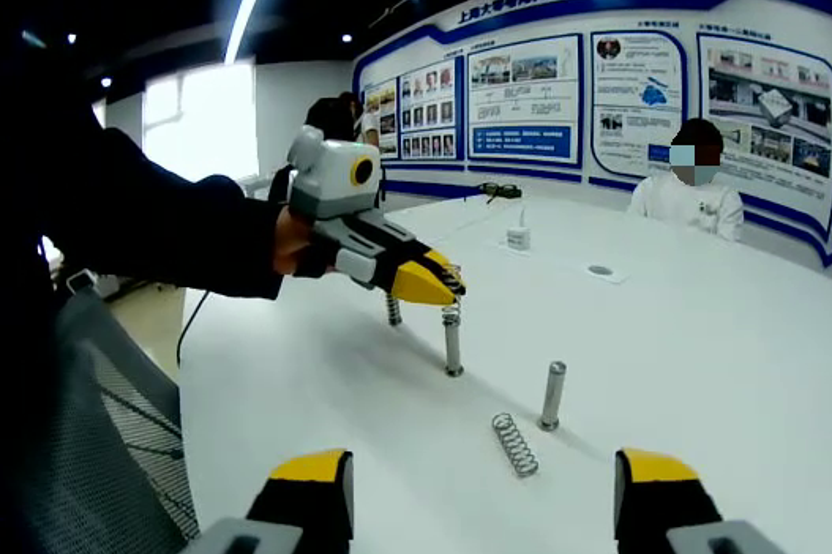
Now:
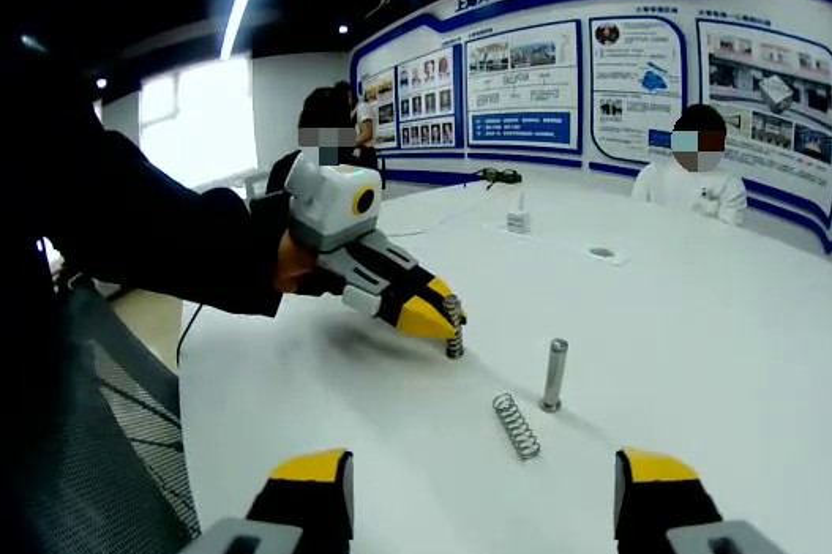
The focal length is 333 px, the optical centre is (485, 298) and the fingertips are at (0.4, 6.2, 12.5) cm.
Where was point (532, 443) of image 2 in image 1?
[530, 461]
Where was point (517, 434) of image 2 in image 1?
[515, 453]
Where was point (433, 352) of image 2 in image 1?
[433, 370]
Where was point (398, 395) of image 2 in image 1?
[398, 409]
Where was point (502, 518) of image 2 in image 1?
[500, 533]
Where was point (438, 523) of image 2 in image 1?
[436, 536]
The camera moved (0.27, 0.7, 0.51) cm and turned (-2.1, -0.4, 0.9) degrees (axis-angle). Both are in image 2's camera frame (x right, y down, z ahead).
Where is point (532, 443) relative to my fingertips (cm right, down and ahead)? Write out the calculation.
Match in image 1: (530, 461)
Lens distortion: small
With the camera's turn undone = (530, 461) rotated by (2.1, 0.4, -0.9) degrees = (534, 446)
Parallax in y = 446 − 443 = 3 px, too small to triangulate
Estimated depth ≈ 19.5 cm
Right of the camera ≈ 3.0 cm
Down from the camera ≈ 9.1 cm
From the fingertips = (right, down, depth) − fingertips = (3.0, 9.1, 19.5) − (0.4, 6.2, 12.5) = (2.6, 2.9, 7.0) cm
Between the fingers? no
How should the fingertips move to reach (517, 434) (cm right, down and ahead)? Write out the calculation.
Match in image 1: (515, 453)
Lens distortion: small
With the camera's turn undone = (515, 453) rotated by (2.1, 0.4, -0.9) degrees = (519, 438)
Parallax in y = 438 − 434 = 4 px, too small to triangulate
Estimated depth ≈ 20.3 cm
Right of the camera ≈ 2.1 cm
Down from the camera ≈ 8.8 cm
From the fingertips = (right, down, depth) − fingertips = (2.1, 8.8, 20.3) − (0.4, 6.2, 12.5) = (1.7, 2.6, 7.8) cm
Between the fingers? no
